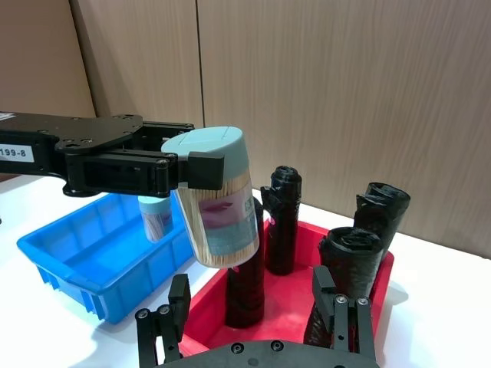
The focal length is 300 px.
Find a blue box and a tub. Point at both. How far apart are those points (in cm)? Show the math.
Blue box: pixel (84, 261), depth ≈ 46.3 cm
Tub: pixel (156, 218), depth ≈ 48.0 cm
Gap across the image ≈ 12.5 cm
Depth gap = 48.0 − 46.3 = 1.7 cm
Straight-line distance = √(gap across the image² + depth gap²) = √(12.5² + 1.7²) = 12.6 cm
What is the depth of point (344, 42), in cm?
47.4
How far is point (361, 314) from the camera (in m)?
0.129
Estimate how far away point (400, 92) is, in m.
0.458
